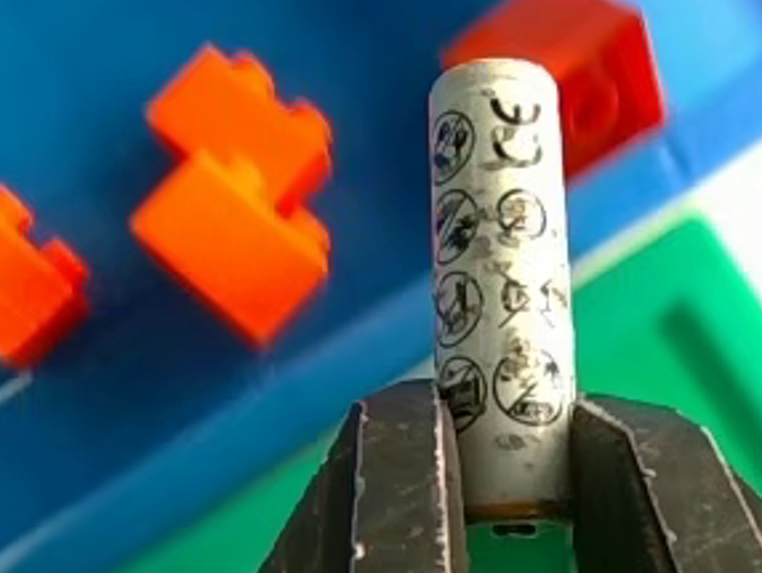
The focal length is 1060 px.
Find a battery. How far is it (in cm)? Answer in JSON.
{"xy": [499, 278], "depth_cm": 11.0}
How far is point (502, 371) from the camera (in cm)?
10.7
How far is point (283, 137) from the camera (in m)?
0.192
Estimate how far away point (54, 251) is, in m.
0.195
